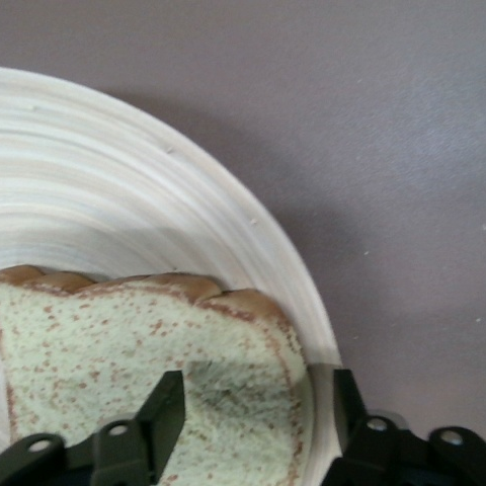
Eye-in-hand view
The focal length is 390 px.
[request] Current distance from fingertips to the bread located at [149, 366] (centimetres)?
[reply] around 4.6 centimetres
